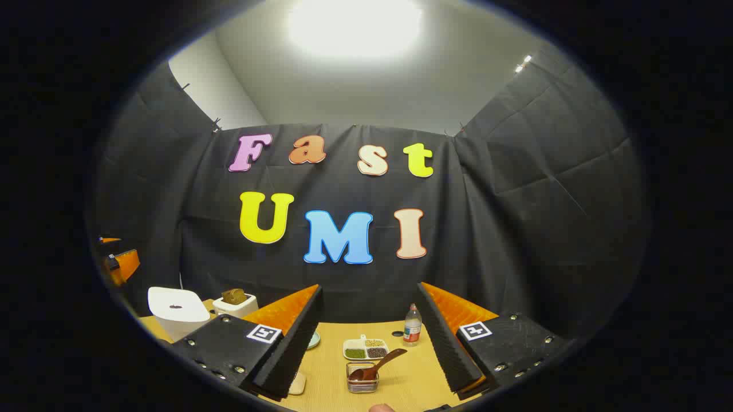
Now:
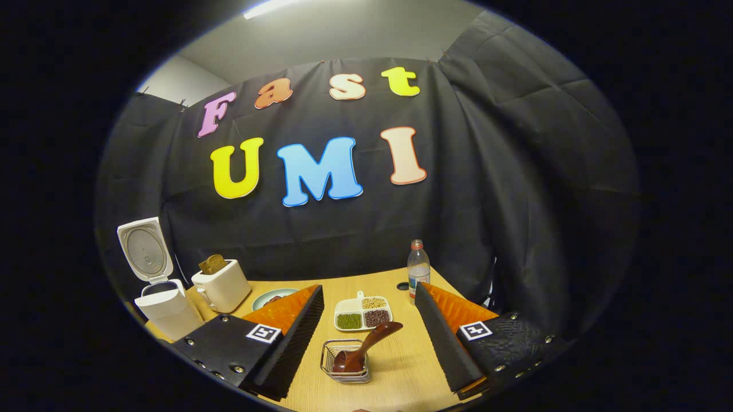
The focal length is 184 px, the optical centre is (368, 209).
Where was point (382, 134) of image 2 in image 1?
[395, 213]
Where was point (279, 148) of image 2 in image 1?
[307, 210]
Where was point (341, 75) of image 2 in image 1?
[369, 147]
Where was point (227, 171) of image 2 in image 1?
[255, 217]
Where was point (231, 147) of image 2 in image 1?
[262, 195]
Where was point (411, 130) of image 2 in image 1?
[420, 212]
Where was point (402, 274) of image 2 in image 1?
[398, 325]
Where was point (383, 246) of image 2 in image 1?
[382, 304]
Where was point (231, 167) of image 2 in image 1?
[259, 214]
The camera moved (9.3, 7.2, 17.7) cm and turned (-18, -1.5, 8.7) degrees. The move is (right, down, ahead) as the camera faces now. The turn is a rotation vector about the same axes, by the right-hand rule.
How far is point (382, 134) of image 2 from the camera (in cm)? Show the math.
Same point in image 1: (395, 213)
Lens distortion: too large to triangulate
Depth by eye ≈ 76.7 cm
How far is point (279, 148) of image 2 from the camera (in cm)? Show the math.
Same point in image 1: (307, 210)
Lens distortion: too large to triangulate
Depth by eye ≈ 73.8 cm
